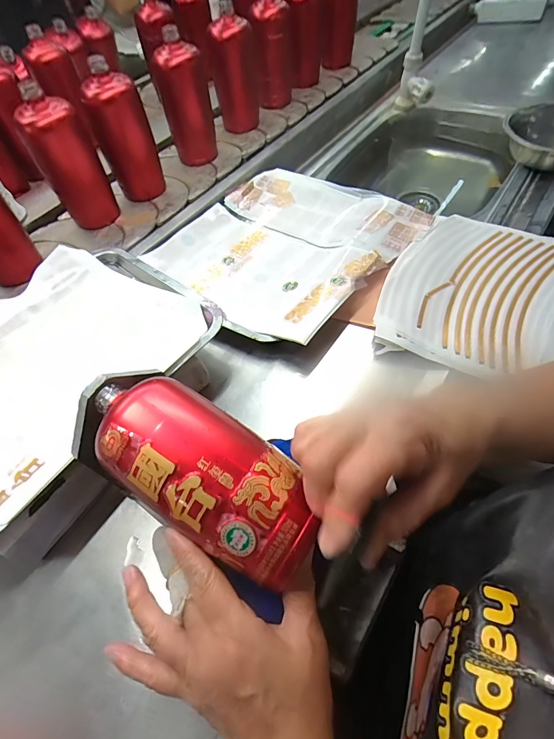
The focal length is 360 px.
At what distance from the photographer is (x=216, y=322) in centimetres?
39.7

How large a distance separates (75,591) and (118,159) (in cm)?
63.1

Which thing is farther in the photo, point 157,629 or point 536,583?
point 157,629

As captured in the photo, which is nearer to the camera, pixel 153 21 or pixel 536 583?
pixel 536 583

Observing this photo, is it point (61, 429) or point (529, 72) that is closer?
point (61, 429)

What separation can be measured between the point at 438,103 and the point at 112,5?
4.614 ft

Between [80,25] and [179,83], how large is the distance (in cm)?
47.6

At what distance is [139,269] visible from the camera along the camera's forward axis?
47.8cm

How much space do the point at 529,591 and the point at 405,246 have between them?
1.461 feet

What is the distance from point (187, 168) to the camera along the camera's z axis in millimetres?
718

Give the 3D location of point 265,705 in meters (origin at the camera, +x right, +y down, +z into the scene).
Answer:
(-0.006, 0.184, 0.200)

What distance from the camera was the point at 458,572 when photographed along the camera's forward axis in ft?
0.954

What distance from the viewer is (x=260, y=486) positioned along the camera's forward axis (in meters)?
0.231

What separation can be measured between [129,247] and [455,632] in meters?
0.602

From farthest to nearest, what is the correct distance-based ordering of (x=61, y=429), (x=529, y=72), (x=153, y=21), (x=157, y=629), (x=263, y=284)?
(x=529, y=72)
(x=153, y=21)
(x=263, y=284)
(x=61, y=429)
(x=157, y=629)

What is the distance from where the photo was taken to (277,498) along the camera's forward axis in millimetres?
229

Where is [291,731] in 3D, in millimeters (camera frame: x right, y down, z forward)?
(8, 196, 198)

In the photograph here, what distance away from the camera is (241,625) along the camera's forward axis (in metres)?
0.214

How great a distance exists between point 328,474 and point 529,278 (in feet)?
1.403

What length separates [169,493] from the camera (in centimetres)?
23.3

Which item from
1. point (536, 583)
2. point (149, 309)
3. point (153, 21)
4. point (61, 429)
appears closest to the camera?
point (536, 583)

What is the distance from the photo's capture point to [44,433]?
0.364m

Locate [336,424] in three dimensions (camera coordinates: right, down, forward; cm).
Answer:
(3.4, 3.1, 20.8)
